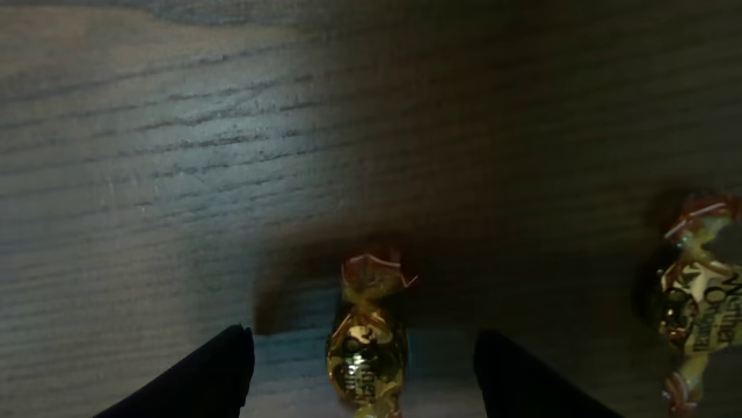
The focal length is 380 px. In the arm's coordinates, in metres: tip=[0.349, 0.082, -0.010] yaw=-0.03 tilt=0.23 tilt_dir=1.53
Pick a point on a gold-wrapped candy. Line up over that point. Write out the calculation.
Gold-wrapped candy: pixel (369, 331)
Where the gripper would land: (370, 329)
Gap right in the image ≈ 0.000 m
Gap up in the image ≈ 0.005 m
Image right, in the arm's axes = (cos(yaw), sin(yaw)) = (cos(-0.03), sin(-0.03)) = (1.000, -0.030)
Image up, in the arm's axes = (-sin(yaw), cos(yaw)) = (0.030, 1.000)
Move = gap right × image right + gap up × image up = 0.000 × (1.000, -0.030) + 0.005 × (0.030, 1.000) = (0.000, 0.005) m
Goal = tip + move = (0.349, 0.082) + (0.000, 0.005) = (0.349, 0.087) m
Length of the move = √(0.000² + 0.005²) = 0.005 m
Lined up already (within 0.02 m)? 0.005 < 0.02, so yes
